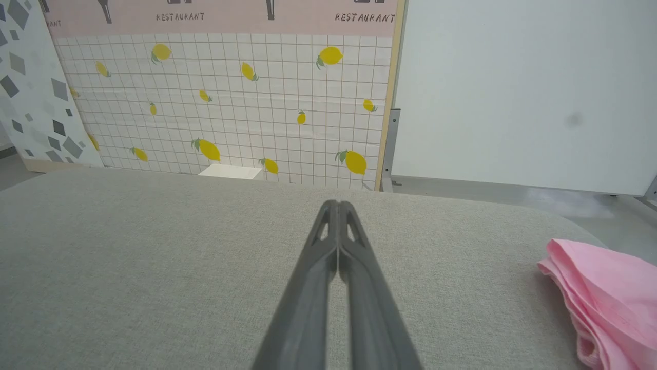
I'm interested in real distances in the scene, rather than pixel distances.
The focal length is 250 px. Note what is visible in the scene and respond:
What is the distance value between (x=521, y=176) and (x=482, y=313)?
103.3cm

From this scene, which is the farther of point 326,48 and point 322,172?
point 322,172

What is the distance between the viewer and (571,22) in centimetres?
76.7

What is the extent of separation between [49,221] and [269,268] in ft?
1.14

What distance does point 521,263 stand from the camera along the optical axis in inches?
11.43

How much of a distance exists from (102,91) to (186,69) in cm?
40.1

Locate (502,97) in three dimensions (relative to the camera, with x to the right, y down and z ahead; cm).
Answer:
(62.9, -31.1, 90.3)

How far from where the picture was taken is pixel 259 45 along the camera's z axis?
2.633 ft

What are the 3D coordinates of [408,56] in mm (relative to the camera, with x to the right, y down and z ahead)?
(285, -450, 892)

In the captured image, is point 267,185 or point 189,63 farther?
point 189,63

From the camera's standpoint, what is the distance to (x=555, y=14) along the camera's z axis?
2.516 feet

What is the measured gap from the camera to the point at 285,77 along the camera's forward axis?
0.84 metres

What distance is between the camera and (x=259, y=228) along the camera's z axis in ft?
1.10

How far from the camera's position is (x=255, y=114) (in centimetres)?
91.5

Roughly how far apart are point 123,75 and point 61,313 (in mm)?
1010

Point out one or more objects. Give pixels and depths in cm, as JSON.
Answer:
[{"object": "garment", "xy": [600, 287], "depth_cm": 20.6}]

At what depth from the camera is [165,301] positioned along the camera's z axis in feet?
0.78

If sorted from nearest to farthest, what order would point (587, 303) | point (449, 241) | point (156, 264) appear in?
1. point (587, 303)
2. point (156, 264)
3. point (449, 241)
